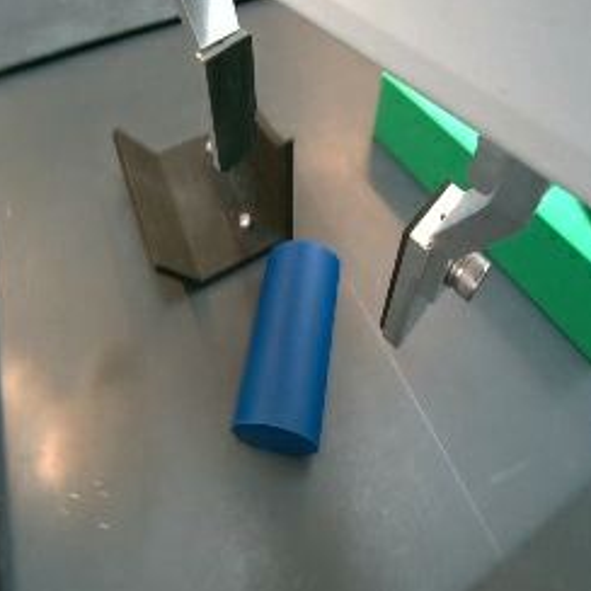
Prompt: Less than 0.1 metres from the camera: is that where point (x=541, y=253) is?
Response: no

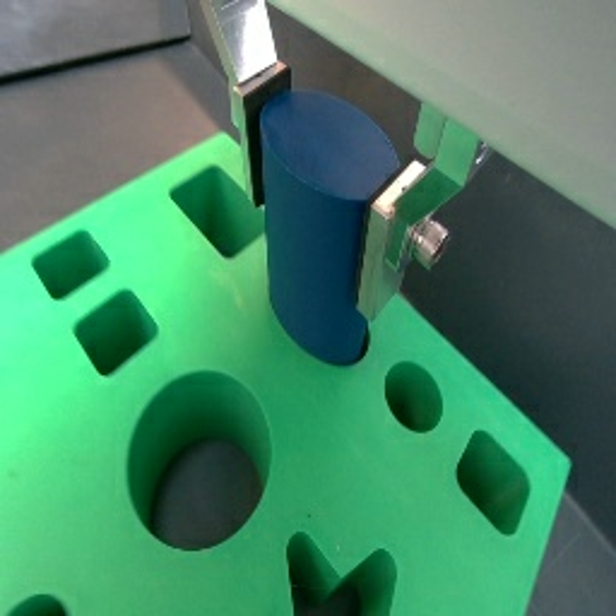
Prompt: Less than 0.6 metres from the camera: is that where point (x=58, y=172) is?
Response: yes

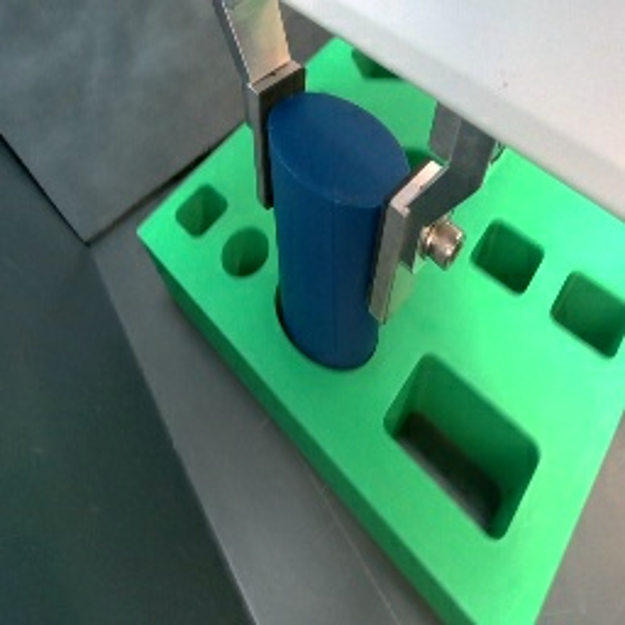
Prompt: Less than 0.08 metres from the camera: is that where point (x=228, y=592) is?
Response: no

